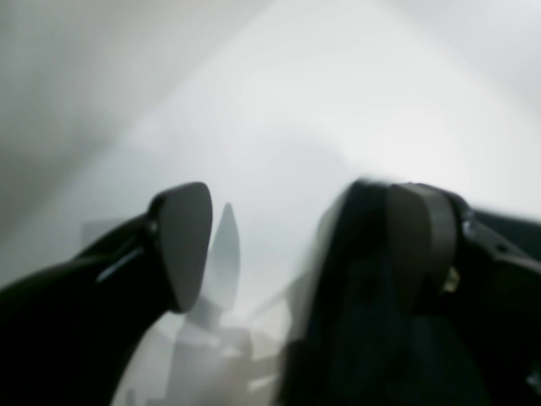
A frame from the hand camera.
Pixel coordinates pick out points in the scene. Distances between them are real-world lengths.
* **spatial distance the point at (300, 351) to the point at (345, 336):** 21 millimeters
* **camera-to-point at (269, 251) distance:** 138 millimeters
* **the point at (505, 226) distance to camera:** 122 millimeters
